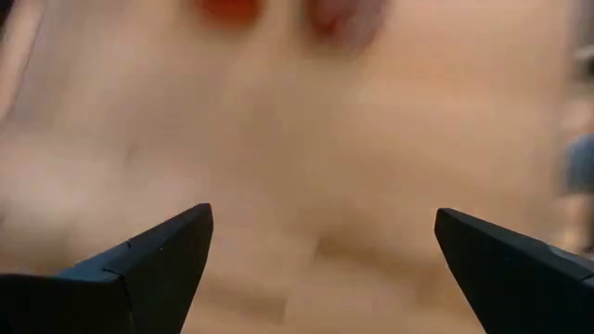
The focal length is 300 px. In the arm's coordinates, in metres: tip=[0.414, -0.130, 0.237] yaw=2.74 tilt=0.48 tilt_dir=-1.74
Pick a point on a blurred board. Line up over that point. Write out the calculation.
Blurred board: at (306, 139)
Where the gripper would land: (339, 206)
Error right in the image ≈ -0.038 m
Error up in the image ≈ 0.079 m
Image right, in the arm's axes = (cos(yaw), sin(yaw)) = (cos(2.74), sin(2.74)) = (-0.920, 0.391)
Image up, in the arm's axes = (-sin(yaw), cos(yaw)) = (-0.391, -0.920)
Move = error right × image right + error up × image up = -0.038 × (-0.920, 0.391) + 0.079 × (-0.391, -0.920) = (0.004, -0.088) m
Target = tip + move = (0.414, -0.130) + (0.004, -0.088) = (0.418, -0.218) m
Length of the move = √(0.004² + (-0.088)²) = 0.088 m
Lined up before the move (within 0.02 m)? 0.088 ≥ 0.02, so no
